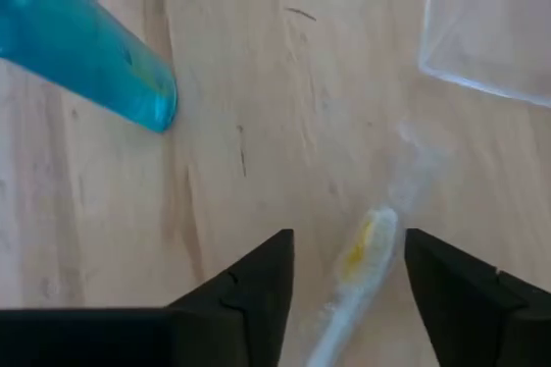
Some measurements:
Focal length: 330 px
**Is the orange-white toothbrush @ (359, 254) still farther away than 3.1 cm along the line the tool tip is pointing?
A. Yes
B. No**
B

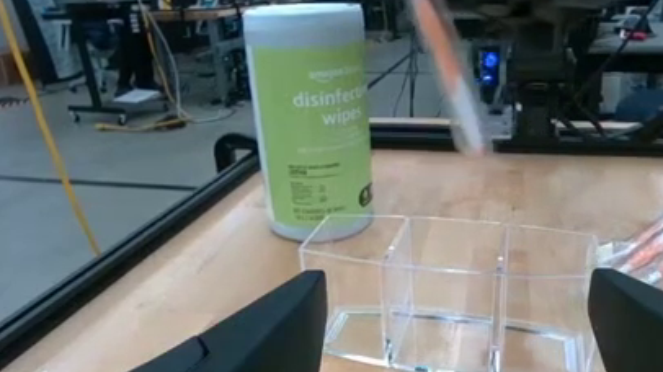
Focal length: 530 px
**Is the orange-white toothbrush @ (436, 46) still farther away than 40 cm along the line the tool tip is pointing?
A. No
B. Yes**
A

